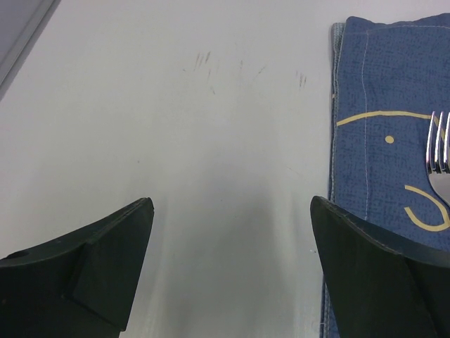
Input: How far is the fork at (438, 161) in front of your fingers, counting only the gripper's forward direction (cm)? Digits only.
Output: 5.5
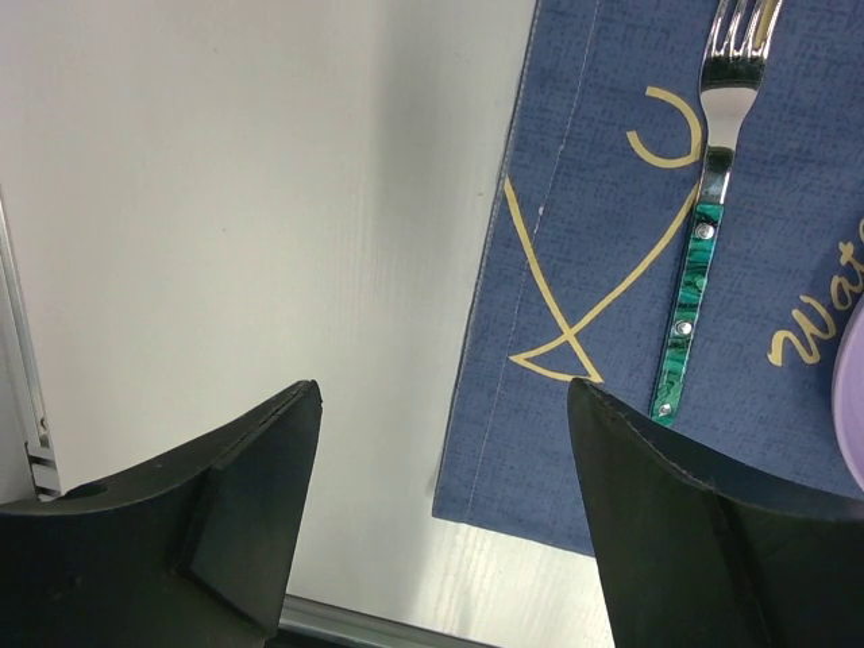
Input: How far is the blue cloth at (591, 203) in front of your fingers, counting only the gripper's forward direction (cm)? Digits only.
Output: 11.5
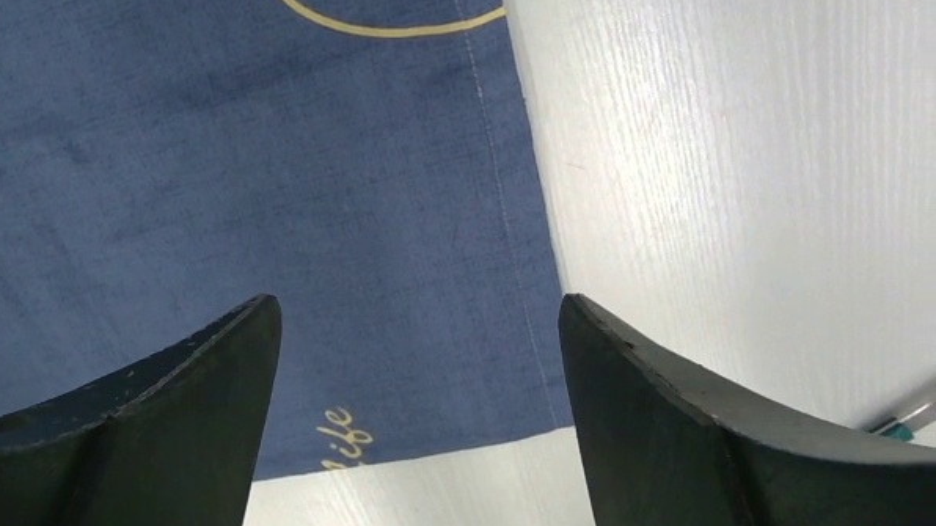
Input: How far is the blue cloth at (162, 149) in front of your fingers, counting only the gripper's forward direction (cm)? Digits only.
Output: 14.3
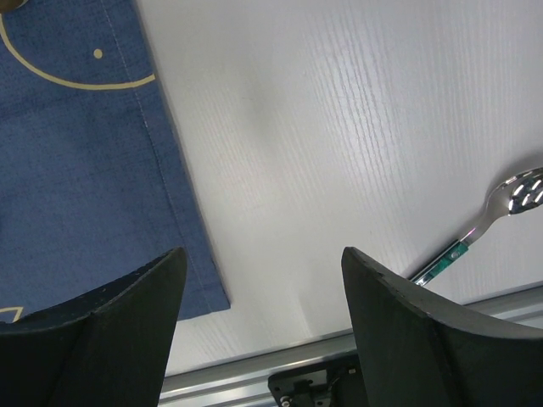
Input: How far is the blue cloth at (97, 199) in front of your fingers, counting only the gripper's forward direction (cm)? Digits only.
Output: 11.2
